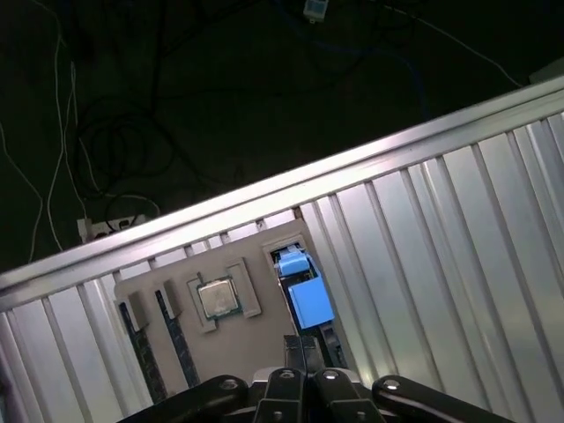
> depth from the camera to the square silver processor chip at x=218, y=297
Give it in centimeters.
approx. 34.1 centimeters
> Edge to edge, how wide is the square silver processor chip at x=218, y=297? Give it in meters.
approx. 0.033 meters
